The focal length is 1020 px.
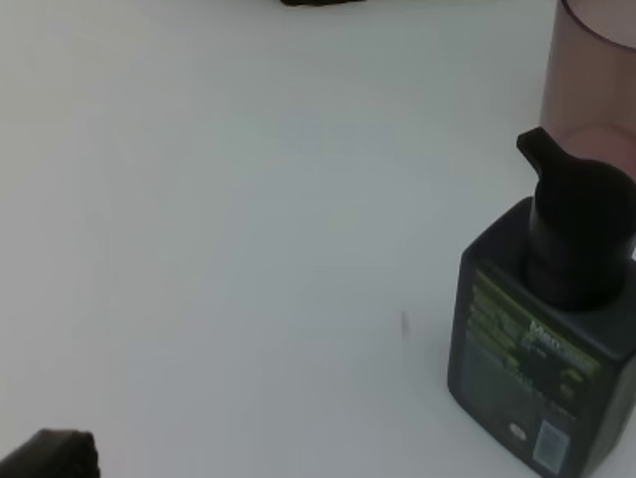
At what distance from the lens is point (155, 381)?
435mm

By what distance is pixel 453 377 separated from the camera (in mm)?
402

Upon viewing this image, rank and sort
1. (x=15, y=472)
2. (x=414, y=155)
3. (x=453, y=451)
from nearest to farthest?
(x=15, y=472)
(x=453, y=451)
(x=414, y=155)

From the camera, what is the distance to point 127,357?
17.38 inches

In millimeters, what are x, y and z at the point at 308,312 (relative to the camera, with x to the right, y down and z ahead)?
(-4, 32, 451)

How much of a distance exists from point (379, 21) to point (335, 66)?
4.3cm

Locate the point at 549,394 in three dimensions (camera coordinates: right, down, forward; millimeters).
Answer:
(79, 53, 346)

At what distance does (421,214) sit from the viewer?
482mm

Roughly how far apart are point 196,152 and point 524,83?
17.4 cm

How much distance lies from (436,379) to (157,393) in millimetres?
115

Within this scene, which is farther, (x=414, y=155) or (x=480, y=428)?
(x=414, y=155)

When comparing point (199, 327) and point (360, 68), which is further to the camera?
point (360, 68)

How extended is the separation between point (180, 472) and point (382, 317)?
0.11m

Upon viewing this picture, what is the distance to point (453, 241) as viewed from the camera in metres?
0.47

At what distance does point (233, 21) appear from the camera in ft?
1.85

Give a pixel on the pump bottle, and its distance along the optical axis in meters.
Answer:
(556, 339), 0.319 meters

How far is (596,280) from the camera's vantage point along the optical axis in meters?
0.30

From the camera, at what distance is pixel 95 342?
44.7cm
